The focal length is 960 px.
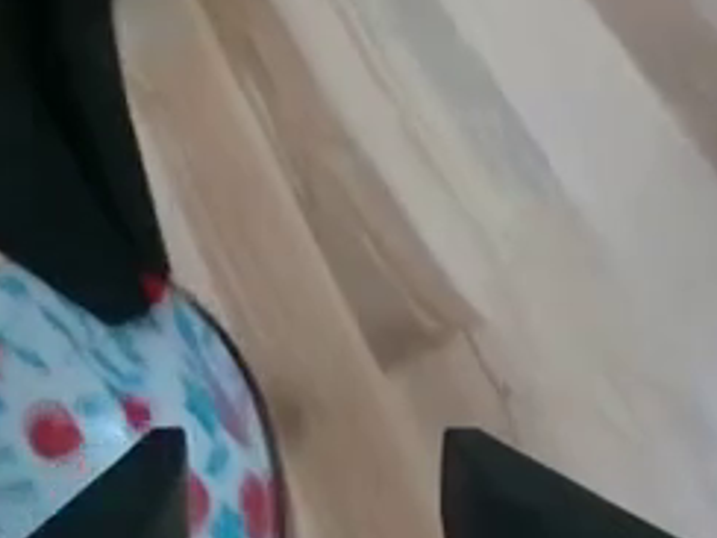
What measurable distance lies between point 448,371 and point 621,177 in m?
0.090

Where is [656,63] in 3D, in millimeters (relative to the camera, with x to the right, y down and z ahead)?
(104, -73, 360)

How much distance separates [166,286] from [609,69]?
0.232m

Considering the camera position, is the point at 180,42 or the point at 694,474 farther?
the point at 180,42

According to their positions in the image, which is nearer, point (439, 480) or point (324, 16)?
point (439, 480)

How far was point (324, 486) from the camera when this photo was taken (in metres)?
0.332

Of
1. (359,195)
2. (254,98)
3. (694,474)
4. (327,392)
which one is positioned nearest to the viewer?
(694,474)

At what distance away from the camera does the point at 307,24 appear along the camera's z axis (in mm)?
403

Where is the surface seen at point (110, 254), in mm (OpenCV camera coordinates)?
(-47, -3, 176)

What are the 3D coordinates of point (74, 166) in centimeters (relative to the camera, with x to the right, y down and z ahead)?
(-5.2, -1.9, 16.9)

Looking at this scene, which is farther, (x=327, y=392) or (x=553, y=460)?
(x=327, y=392)

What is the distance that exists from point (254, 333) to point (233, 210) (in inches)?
2.09

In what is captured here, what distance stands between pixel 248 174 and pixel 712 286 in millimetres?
173

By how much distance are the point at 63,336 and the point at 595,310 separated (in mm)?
192

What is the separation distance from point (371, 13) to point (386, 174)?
0.074 meters

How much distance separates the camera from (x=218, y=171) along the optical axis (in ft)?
1.272

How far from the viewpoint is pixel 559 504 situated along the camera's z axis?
0.087 meters

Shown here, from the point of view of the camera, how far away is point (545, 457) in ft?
1.046

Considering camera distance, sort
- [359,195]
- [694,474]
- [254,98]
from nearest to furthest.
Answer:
[694,474]
[359,195]
[254,98]

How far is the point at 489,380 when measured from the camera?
332mm

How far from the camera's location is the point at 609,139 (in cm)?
35.4

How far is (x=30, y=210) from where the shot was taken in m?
0.168

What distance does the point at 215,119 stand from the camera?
1.304ft
